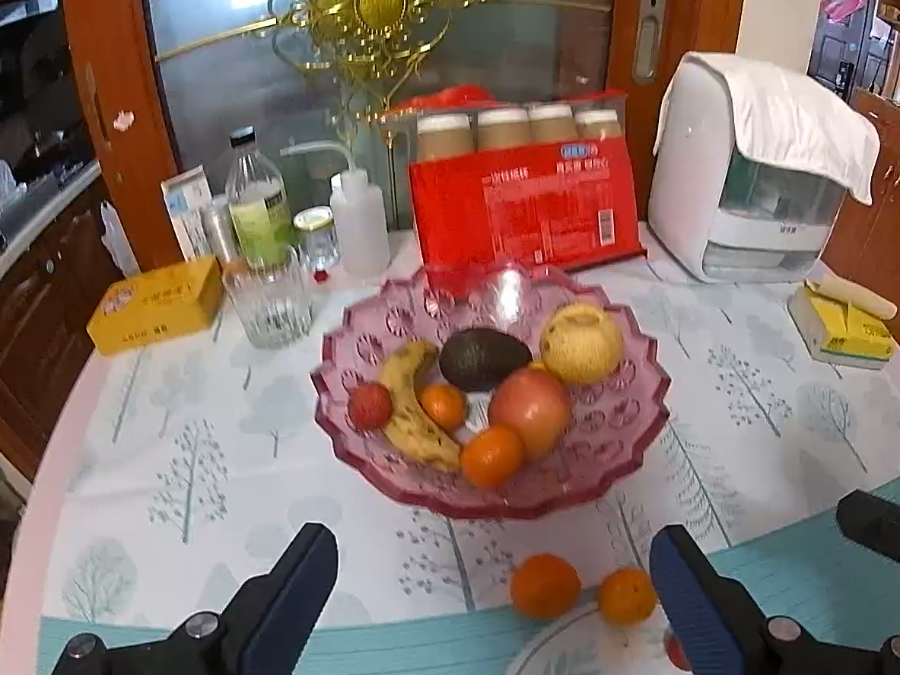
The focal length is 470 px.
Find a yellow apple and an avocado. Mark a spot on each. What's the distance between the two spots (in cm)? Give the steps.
Yellow apple: at (580, 342), depth: about 34.5 cm
Avocado: at (482, 358), depth: about 38.7 cm
Offset in the image plane: about 7.5 cm
Depth offset = 38.7 - 34.5 = 4.2 cm
Distance = sqrt(offset in the image plane^2 + depth offset^2) = sqrt(7.5^2 + 4.2^2) = 8.6 cm
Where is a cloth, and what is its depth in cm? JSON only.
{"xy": [790, 123], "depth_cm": 36.8}
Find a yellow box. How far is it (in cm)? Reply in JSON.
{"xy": [155, 302], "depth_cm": 44.8}
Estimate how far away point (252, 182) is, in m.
0.45
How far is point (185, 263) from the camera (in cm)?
49.8
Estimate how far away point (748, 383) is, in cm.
44.1
